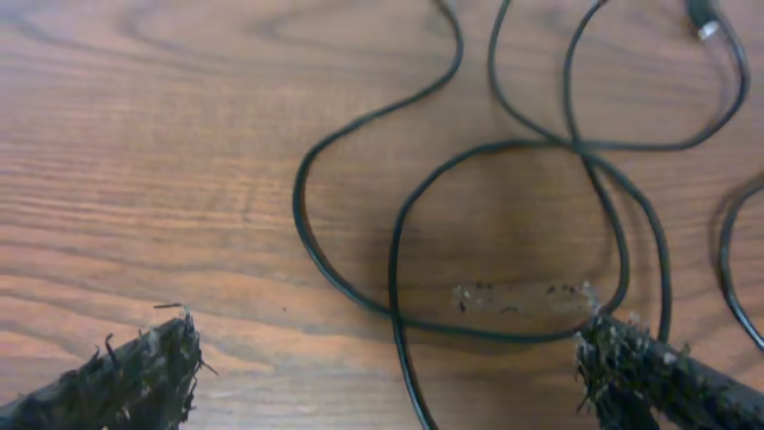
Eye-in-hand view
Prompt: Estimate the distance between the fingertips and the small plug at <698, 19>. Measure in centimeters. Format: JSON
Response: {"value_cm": 38.0}

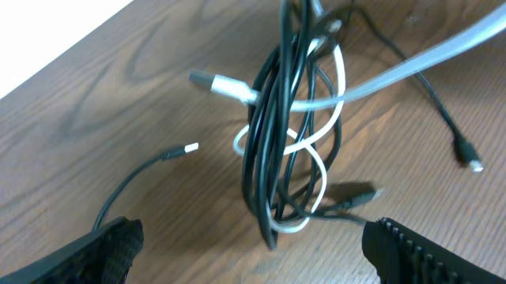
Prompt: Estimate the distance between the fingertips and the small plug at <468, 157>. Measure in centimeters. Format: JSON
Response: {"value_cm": 23.0}

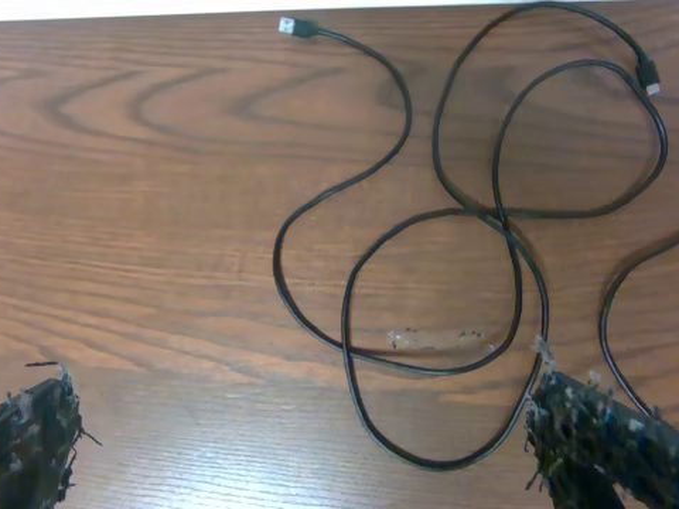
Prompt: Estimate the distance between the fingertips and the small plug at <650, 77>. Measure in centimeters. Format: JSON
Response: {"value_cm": 44.3}

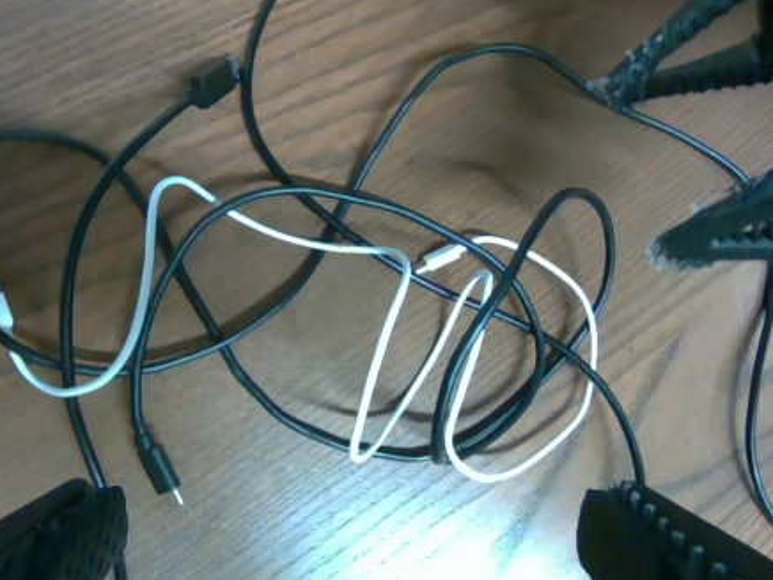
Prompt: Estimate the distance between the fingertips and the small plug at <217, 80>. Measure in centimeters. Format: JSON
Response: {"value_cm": 24.5}

